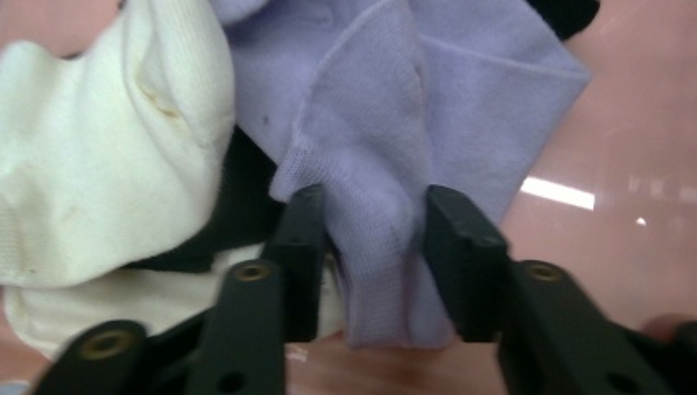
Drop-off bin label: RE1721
Can you tell me whether point (433, 122) or point (290, 274) is closer to the camera?
point (290, 274)

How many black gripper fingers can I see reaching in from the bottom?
Two fingers

what depth is the spot at pixel (641, 165) at
Round it.
11 cm

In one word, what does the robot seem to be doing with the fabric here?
Picking

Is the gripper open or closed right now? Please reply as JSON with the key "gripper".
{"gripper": "open"}

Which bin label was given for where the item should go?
The drop-off bin label is RE1721.

